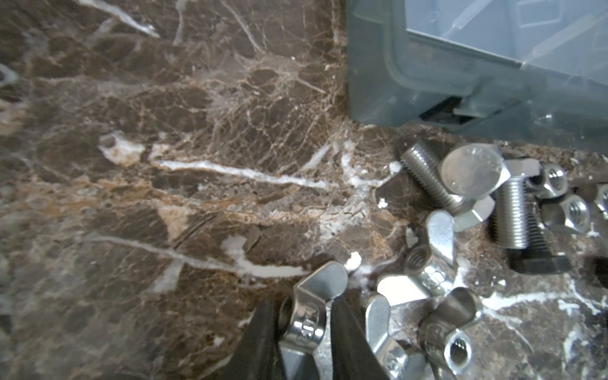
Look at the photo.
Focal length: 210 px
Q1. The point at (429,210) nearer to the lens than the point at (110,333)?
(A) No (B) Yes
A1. A

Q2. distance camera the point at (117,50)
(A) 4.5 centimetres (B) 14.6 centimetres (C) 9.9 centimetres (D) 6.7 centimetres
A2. C

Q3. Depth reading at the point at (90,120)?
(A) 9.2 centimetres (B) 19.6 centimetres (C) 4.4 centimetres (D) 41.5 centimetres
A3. A

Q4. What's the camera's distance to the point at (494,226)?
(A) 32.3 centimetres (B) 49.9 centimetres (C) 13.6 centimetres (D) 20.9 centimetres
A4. C

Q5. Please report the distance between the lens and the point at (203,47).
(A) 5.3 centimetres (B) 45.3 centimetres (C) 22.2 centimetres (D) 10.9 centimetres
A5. D

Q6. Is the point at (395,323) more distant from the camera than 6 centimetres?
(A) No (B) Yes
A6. B

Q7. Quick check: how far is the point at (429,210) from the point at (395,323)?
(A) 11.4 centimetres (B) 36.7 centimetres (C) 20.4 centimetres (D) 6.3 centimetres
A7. D

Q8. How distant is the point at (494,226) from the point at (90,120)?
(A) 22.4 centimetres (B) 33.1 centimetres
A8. A

